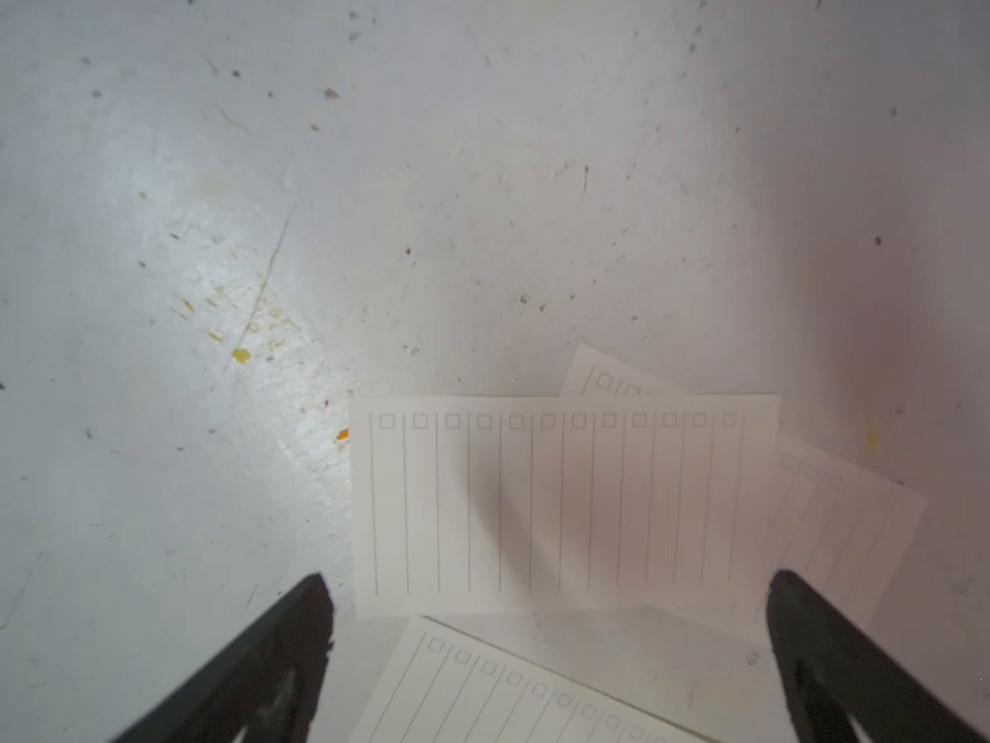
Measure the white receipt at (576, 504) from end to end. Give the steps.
True size ≈ 13.9 cm
Opposite edges: (352, 507), (757, 503)
Size in the image = √((757 − 352)² + (507 − 503)²) = 405 px
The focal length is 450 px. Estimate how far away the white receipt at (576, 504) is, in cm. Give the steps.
Depth = focal length × true size ÷ size in the image = 450 × 13.9 ÷ 405 = 15.4 cm
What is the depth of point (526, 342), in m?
0.146
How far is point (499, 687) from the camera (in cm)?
16.4
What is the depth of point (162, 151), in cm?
12.8
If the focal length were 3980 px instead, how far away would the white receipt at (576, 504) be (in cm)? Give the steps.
Depth = focal length × true size ÷ size in the image = 3980 × 13.9 ÷ 405 = 136.6 cm
